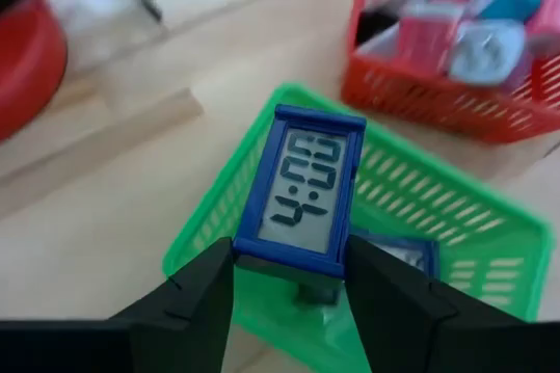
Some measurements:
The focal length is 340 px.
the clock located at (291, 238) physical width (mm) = 33
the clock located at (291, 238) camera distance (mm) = 105
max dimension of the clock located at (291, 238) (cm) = 6.1
